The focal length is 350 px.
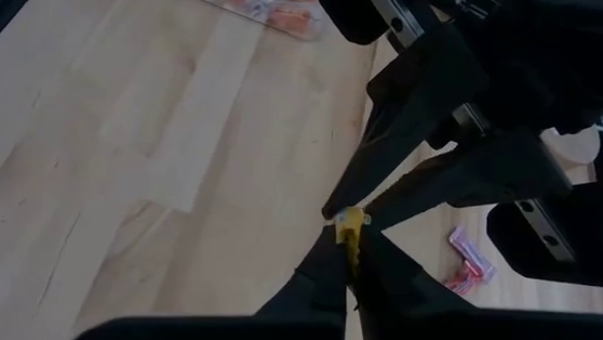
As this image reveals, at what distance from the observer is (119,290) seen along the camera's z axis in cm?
25.8

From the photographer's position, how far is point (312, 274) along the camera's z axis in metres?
0.072

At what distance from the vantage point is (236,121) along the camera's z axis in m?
0.342

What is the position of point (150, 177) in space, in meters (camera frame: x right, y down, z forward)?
(-0.126, 0.006, 0.295)

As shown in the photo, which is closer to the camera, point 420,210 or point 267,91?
point 420,210

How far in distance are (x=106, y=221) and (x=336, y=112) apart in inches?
9.66

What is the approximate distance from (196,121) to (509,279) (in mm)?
376

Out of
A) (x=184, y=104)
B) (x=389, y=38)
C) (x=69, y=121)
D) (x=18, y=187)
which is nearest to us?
(x=389, y=38)

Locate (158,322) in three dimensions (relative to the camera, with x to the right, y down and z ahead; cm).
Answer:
(-1.5, 1.6, 3.6)

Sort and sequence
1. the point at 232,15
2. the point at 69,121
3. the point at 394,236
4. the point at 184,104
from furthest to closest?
the point at 232,15 → the point at 394,236 → the point at 184,104 → the point at 69,121

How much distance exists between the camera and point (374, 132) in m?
0.152

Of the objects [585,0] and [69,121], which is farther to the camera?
[69,121]

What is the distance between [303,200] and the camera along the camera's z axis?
33.5 cm

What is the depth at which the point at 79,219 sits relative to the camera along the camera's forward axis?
266 millimetres

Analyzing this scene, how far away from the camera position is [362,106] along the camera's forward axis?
0.404m

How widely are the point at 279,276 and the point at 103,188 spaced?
6.29 inches

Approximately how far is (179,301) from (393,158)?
21.5cm

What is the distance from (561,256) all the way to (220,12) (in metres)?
0.372

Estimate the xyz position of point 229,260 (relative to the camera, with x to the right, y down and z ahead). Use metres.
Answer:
(-0.060, 0.075, 0.292)

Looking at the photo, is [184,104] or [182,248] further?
[184,104]

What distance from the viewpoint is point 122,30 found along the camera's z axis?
1.106 ft

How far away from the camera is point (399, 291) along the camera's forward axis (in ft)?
0.210

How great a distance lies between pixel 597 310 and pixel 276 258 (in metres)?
0.411
